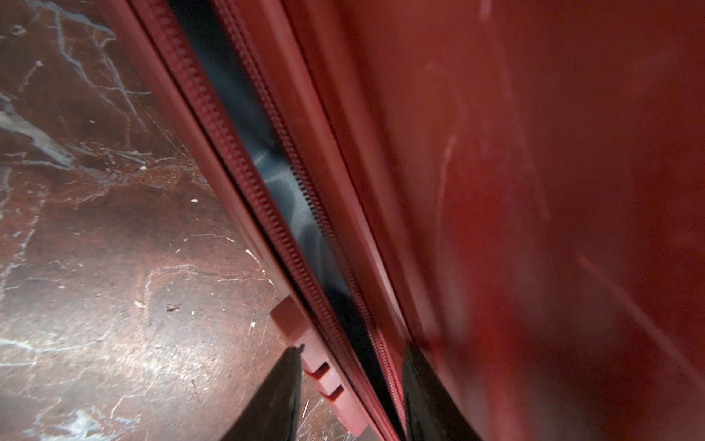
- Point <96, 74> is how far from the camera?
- about 5.0 inches
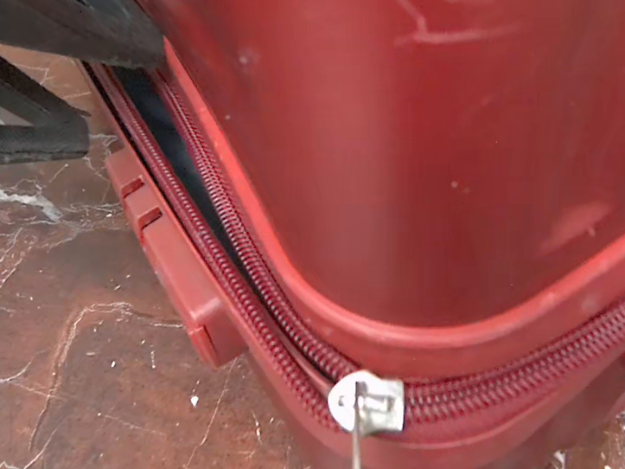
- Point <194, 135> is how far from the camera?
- about 6.3 inches
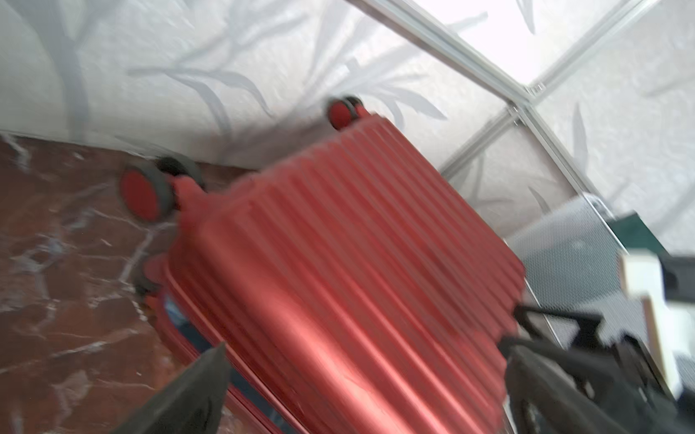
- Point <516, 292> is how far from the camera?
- about 17.4 inches
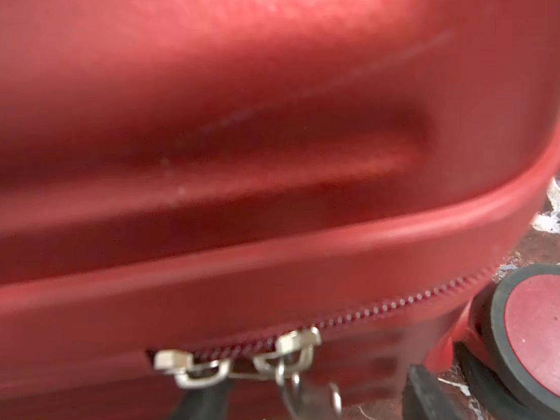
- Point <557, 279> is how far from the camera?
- about 5.2 inches
